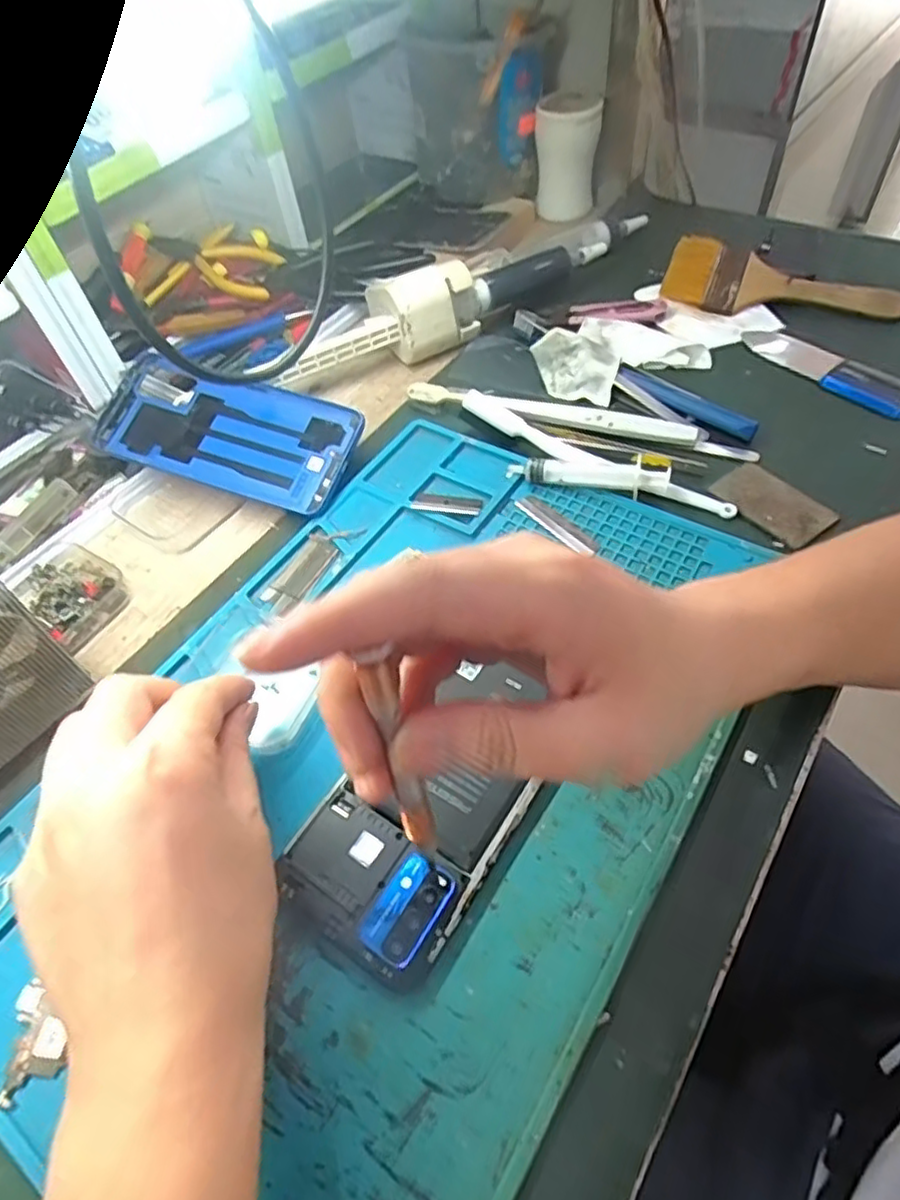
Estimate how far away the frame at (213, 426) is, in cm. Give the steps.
Edges: (112, 396), (347, 469)
Real size across the view ≈ 15.5 cm
Apparent size = sqrt((347 - 112)^2 + (469 - 396)^2) = 246 px
Focal length ≈ 660 px
Depth = focal length * real size / apparent size = 660 * 15.5 / 246 = 41.6 cm
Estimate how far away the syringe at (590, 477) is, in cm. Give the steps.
Edges: (507, 472), (670, 481)
Real size across the view ≈ 9.3 cm
Apparent size = sqrt((670 - 507)^2 + (481 - 472)^2) = 163 px
Depth = focal length * real size / apparent size = 660 * 9.3 / 163 = 37.7 cm
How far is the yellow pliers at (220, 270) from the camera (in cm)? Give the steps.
Edges: (178, 260), (269, 297)
Real size across the view ≈ 8.1 cm
Apparent size = sqrt((269 - 178)^2 + (297 - 260)^2) = 98 px
Depth = focal length * real size / apparent size = 660 * 8.1 / 98 = 54.6 cm
